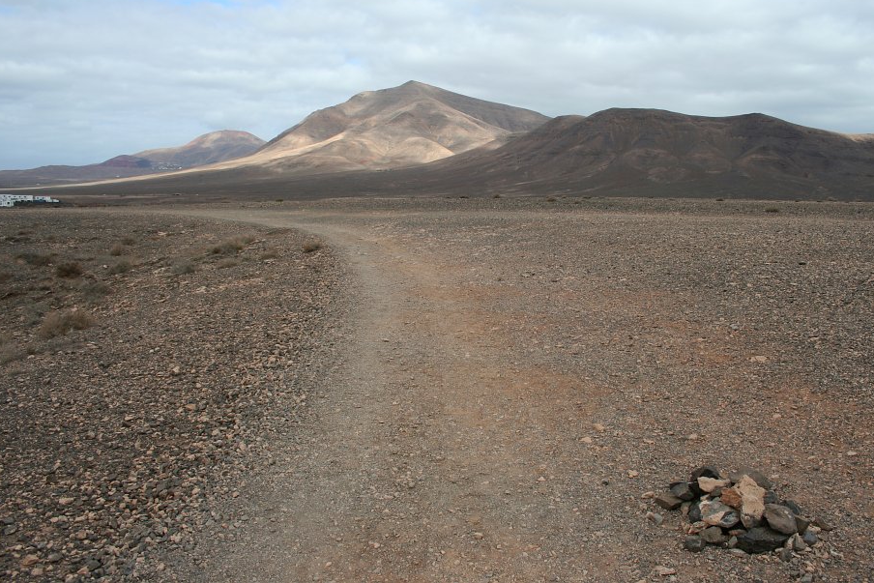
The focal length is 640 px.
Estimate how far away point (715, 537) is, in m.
4.58
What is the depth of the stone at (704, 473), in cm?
522.3
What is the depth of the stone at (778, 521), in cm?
455.9
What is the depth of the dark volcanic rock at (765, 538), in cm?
445.7
